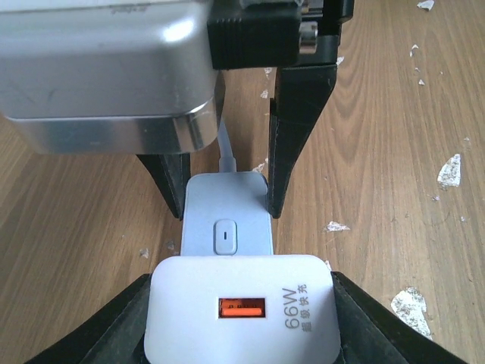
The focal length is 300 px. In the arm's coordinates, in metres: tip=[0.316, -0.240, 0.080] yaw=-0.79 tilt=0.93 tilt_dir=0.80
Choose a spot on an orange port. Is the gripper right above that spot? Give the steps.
Orange port: at (231, 307)
Spot straight below the gripper: (243, 291)
Error right in the image ≈ -0.003 m
Error up in the image ≈ -0.006 m
Image right, in the arm's axes = (cos(yaw), sin(yaw)) = (cos(-0.79), sin(-0.79)) = (0.704, -0.710)
Image up, in the arm's axes = (-sin(yaw), cos(yaw)) = (0.710, 0.704)
Move = error right × image right + error up × image up = -0.003 × (0.704, -0.710) + (-0.006) × (0.710, 0.704) = (-0.006, -0.002) m
Goal = tip + move = (0.316, -0.240) + (-0.006, -0.002) = (0.310, -0.242) m
Distance to move = √((-0.006)² + (-0.002)²) = 0.006 m
Lined up (within 0.02 m)? 0.006 < 0.02, so yes
